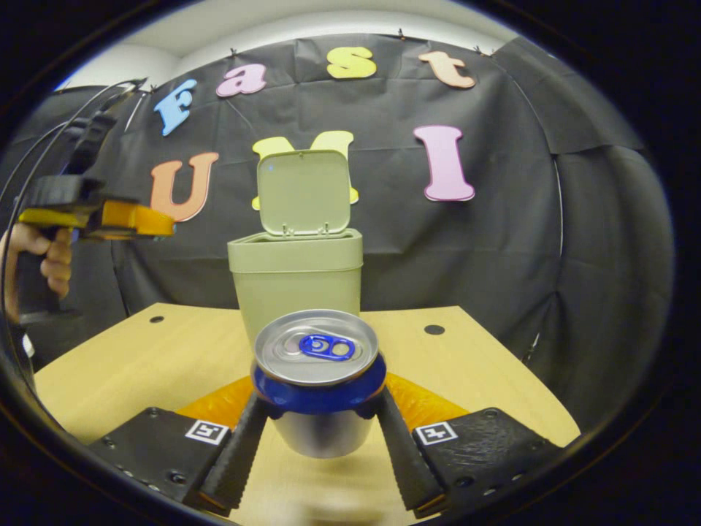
depth from camera for the spot at pixel column 393, row 321
Use metres. Reply in plain English.
Answer: The camera is separated from the spot at pixel column 393, row 321 by 0.644 meters.
Say the depth of the spot at pixel column 193, row 291. Use metres. Reply in plain English.
Answer: The z-distance from the camera to the spot at pixel column 193, row 291 is 0.731 meters.
Measure the straight-line distance from the spot at pixel column 193, row 291 to the spot at pixel column 382, row 405. Use metres. Reply in plain English.
Answer: As the crow flies, the spot at pixel column 193, row 291 to the spot at pixel column 382, row 405 is 0.884 meters.
Is the gap between the camera and the spot at pixel column 336, row 346 smaller than 0.04 meters?
Answer: No.
Let me check the distance from the spot at pixel column 336, row 346 to the spot at pixel column 393, row 321. Use metres. Reply in plain English.
Answer: The distance of the spot at pixel column 336, row 346 from the spot at pixel column 393, row 321 is about 0.588 meters.
Estimate the depth separation of the spot at pixel column 203, row 304 relative to the spot at pixel column 336, row 189. Use metres. Reply in plain English.
Answer: The range offset of the spot at pixel column 203, row 304 beyond the spot at pixel column 336, row 189 is 0.275 meters.
What's the straight distance from the spot at pixel column 336, row 189 over to the spot at pixel column 203, row 304 in metres? Reply in plain English.
Answer: The Euclidean distance from the spot at pixel column 336, row 189 to the spot at pixel column 203, row 304 measures 0.689 meters.
